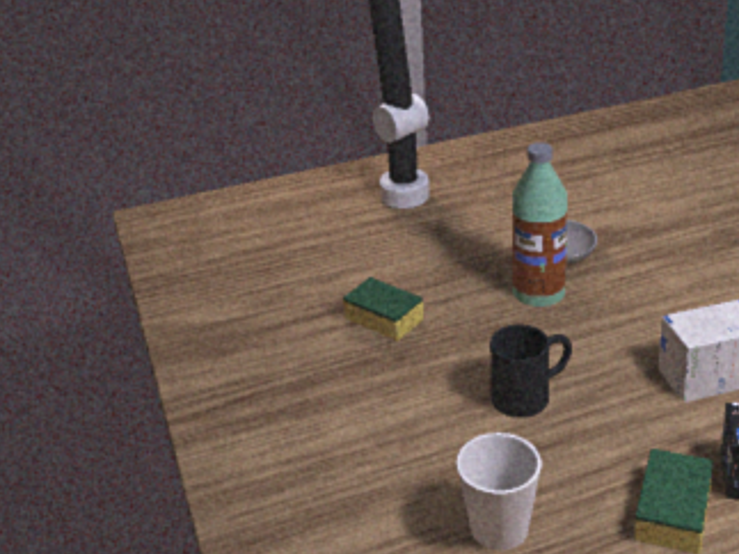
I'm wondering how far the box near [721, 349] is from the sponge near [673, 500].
Roughly 0.21 meters.
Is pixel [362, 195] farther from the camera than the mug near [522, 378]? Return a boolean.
True
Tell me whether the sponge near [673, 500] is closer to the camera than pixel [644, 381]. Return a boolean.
True
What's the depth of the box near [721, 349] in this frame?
Roughly 1.20 meters.
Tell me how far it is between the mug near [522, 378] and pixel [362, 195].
Roughly 0.55 meters.
